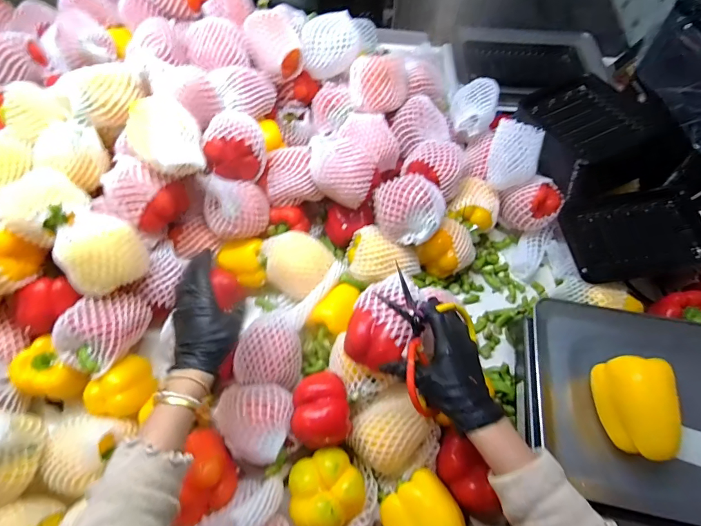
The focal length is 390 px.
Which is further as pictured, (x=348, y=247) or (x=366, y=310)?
(x=348, y=247)

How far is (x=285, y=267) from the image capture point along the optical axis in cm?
59.0

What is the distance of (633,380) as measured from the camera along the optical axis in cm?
42.0

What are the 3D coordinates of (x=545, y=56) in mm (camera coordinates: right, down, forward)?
(435, -461, 870)

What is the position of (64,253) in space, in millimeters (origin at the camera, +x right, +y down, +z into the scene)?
(-360, -13, 489)

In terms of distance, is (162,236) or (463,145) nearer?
(162,236)

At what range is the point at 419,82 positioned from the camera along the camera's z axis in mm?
704

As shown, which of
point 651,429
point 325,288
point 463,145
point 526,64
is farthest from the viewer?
point 526,64

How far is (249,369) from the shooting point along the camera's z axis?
52.7 centimetres

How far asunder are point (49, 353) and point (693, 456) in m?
0.817

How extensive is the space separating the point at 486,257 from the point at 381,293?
30.8cm

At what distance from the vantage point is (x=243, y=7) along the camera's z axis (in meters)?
0.690

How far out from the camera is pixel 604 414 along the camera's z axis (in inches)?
17.60

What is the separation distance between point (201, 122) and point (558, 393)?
24.97 inches

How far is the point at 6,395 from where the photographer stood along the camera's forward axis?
20.30 inches

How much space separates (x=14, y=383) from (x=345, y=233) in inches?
20.01

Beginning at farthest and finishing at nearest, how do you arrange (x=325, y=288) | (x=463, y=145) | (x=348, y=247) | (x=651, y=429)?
(x=463, y=145)
(x=348, y=247)
(x=325, y=288)
(x=651, y=429)

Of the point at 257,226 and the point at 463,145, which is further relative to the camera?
the point at 463,145

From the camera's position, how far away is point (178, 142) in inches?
20.68

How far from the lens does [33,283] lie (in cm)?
53.4

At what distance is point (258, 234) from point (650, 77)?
0.764 m

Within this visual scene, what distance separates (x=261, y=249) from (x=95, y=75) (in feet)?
1.141

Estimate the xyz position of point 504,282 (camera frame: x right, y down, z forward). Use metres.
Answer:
(0.267, 0.033, 0.677)
